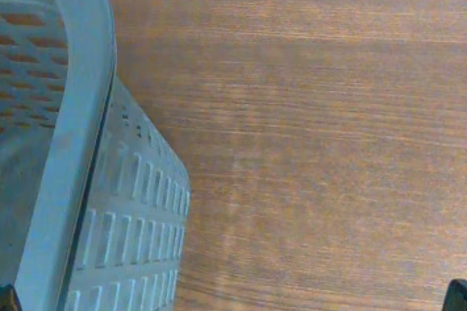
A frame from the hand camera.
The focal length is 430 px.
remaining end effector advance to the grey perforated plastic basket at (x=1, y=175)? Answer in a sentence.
To be level with the grey perforated plastic basket at (x=1, y=175), the gripper must still advance 32.5 cm.
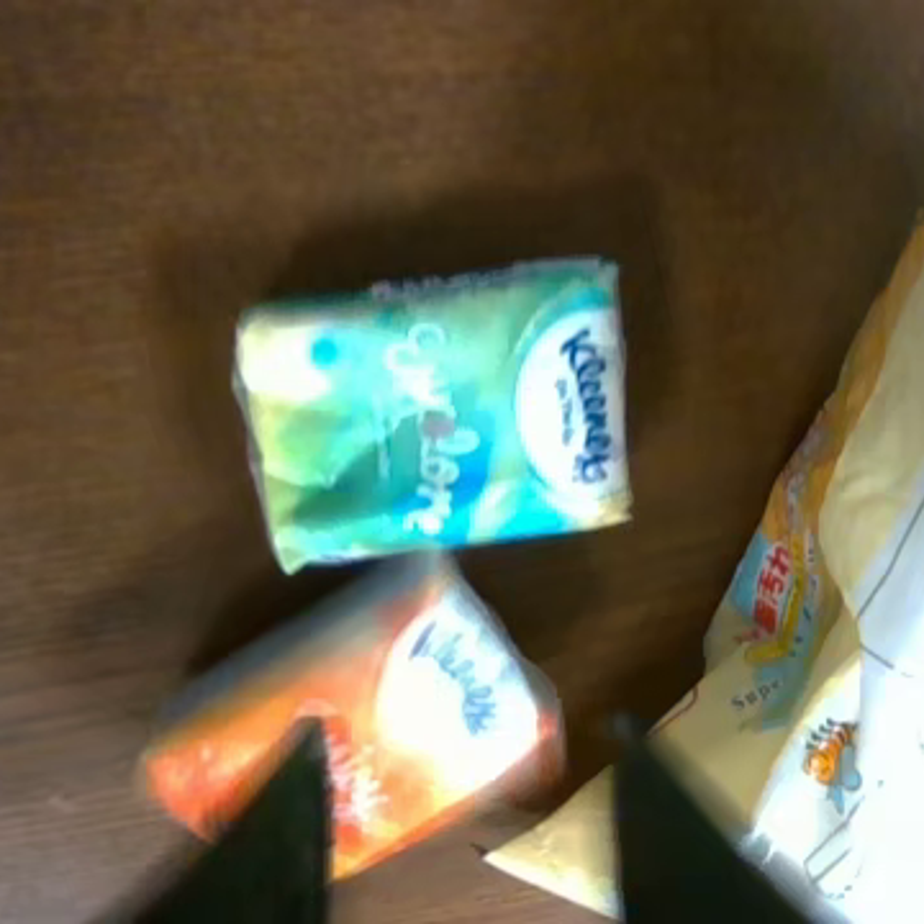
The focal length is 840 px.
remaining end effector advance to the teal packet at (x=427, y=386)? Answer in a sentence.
To be level with the teal packet at (x=427, y=386), the gripper must still advance 8.0 cm.
